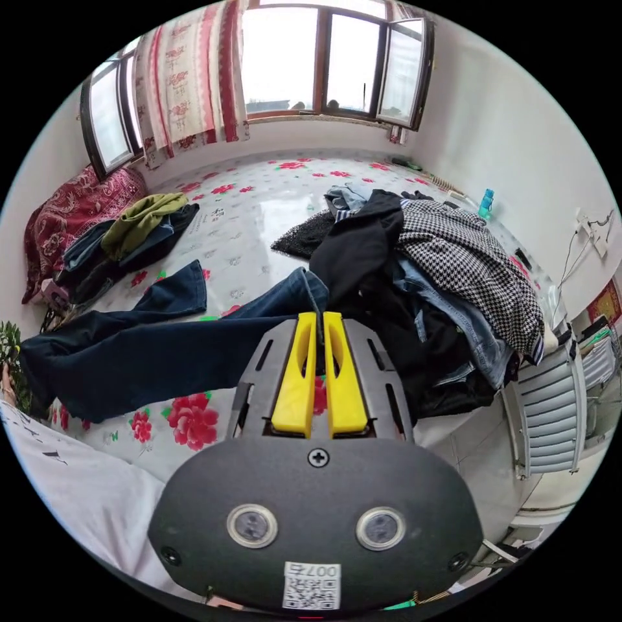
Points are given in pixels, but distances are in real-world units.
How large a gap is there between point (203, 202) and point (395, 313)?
108.3 cm

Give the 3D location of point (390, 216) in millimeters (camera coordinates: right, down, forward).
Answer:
(236, -295, 455)

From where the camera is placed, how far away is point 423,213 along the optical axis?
43.8 cm

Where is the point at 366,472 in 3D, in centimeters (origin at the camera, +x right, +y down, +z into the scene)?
(1.6, 4.5, 4.0)

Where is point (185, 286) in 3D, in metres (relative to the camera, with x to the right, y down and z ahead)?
(-0.374, -0.092, 0.468)

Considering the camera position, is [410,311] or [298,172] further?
[298,172]

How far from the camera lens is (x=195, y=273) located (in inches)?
19.31

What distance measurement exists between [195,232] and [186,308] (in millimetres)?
411

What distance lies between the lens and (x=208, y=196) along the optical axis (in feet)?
2.70

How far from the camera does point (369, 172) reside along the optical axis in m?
1.05

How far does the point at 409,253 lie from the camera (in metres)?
0.42

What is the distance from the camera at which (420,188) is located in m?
0.99

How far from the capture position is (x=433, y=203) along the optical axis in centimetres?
46.0

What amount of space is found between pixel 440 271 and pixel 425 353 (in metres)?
0.19

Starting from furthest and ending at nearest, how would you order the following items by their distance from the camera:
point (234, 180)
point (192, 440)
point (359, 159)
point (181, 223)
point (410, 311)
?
point (359, 159) → point (234, 180) → point (181, 223) → point (410, 311) → point (192, 440)

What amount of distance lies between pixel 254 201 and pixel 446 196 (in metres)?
1.42

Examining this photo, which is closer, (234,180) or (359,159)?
(234,180)

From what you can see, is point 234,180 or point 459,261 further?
point 234,180

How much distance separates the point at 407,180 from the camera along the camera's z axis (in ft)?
3.45

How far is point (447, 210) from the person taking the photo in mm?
432

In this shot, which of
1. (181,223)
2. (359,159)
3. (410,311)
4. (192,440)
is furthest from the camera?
(359,159)

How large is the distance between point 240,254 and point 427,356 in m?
0.60

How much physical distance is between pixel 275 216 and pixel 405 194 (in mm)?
748
